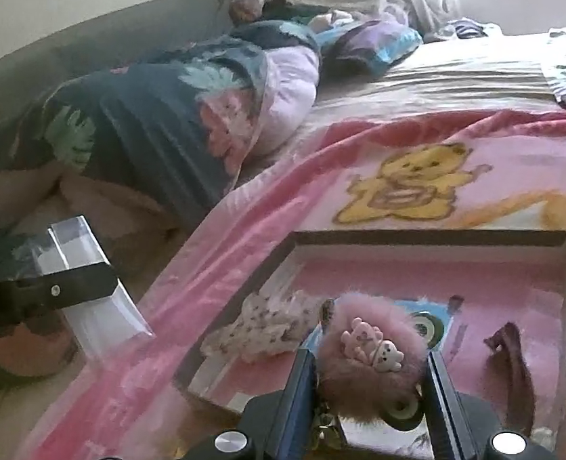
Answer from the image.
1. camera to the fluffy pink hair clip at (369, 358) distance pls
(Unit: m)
0.103m
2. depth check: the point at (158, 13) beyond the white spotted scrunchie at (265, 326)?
Yes
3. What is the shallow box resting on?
a pink blanket with a bear print
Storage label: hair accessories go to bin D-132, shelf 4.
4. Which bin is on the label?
D-132
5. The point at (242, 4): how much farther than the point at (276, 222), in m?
1.360m
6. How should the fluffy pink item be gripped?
gently, without crushing the fluff or bears
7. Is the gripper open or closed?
partly open, around the fluffy pink item
